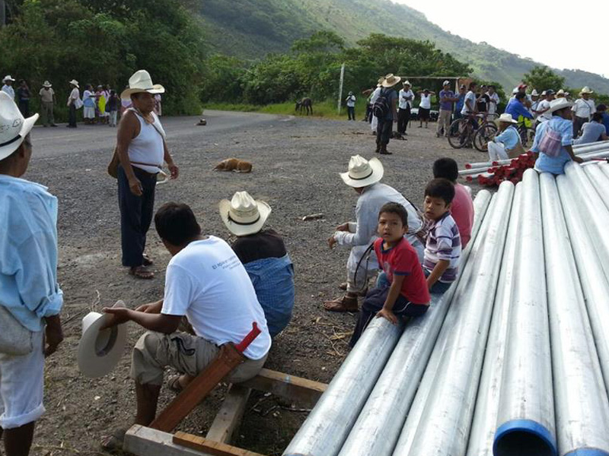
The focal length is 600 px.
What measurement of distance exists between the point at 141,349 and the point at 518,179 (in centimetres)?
734

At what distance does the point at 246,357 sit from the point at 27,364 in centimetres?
96

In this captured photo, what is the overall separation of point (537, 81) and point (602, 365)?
39.1 meters

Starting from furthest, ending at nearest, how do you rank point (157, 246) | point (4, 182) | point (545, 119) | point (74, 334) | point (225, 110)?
point (225, 110)
point (545, 119)
point (157, 246)
point (74, 334)
point (4, 182)

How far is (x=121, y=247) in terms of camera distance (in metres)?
5.46

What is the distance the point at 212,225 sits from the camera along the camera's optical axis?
21.7ft

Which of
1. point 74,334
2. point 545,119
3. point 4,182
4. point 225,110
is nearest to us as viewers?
point 4,182

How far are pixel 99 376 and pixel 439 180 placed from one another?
2237 millimetres

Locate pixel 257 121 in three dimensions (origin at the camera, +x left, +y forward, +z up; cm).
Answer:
(189, 2416, 429)

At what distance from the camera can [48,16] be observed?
77.8 ft

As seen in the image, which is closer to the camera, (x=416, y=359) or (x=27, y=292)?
(x=27, y=292)

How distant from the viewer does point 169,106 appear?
89.2ft

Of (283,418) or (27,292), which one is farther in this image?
(283,418)

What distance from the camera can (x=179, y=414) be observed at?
270 cm

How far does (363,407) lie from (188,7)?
33.5 metres

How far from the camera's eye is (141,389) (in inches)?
111

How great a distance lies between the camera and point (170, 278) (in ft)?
8.63

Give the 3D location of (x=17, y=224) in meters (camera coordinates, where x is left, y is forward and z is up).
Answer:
(1.05, 2.16, 0.01)

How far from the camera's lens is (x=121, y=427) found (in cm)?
287

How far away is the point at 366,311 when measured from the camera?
344cm

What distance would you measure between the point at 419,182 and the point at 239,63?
44.5 metres

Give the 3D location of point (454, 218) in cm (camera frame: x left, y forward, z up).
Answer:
(-106, 427, 7)

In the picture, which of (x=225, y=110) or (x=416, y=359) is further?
(x=225, y=110)
